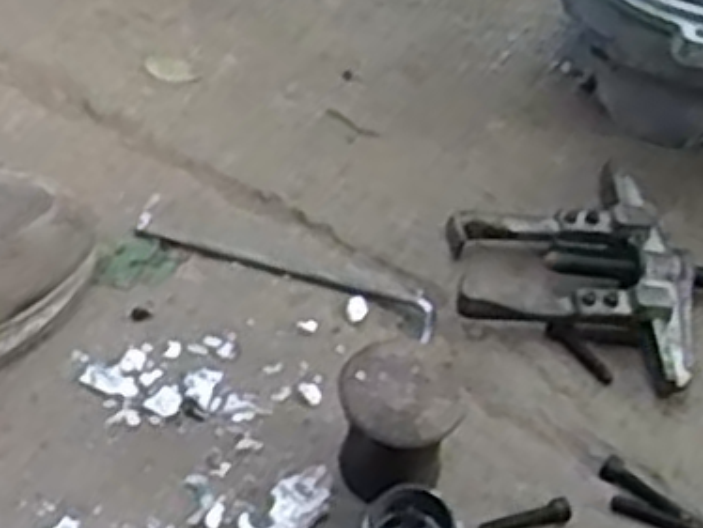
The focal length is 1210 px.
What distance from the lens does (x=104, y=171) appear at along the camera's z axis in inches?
29.03

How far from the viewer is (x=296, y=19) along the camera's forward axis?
33.95 inches

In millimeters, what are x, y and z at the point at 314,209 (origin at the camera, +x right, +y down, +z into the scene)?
(-22, -33, 725)

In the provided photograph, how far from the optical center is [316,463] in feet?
1.96

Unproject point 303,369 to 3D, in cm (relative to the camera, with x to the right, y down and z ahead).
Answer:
(-2.6, 5.6, 64.8)

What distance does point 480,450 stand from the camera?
618mm

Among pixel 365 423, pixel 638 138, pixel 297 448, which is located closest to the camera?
pixel 365 423

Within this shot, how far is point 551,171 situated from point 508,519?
0.25 m

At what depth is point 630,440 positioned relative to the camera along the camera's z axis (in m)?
0.63

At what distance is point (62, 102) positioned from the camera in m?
0.78

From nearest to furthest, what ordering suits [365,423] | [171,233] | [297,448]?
1. [365,423]
2. [297,448]
3. [171,233]

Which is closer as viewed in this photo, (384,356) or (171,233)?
(384,356)

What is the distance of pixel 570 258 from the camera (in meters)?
0.69

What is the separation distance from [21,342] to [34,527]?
106 mm

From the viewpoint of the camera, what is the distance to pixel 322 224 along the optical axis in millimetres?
719

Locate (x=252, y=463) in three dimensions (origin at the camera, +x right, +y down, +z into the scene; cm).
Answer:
(-4.9, 9.9, 60.7)

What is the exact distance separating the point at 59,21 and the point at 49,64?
0.06 meters

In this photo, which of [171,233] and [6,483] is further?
[171,233]

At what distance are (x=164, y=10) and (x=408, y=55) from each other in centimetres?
17.8

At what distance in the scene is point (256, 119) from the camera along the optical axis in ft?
2.54

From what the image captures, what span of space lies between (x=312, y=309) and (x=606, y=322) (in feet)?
0.53

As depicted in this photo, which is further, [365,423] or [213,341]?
[213,341]

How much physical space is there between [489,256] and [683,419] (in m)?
0.14
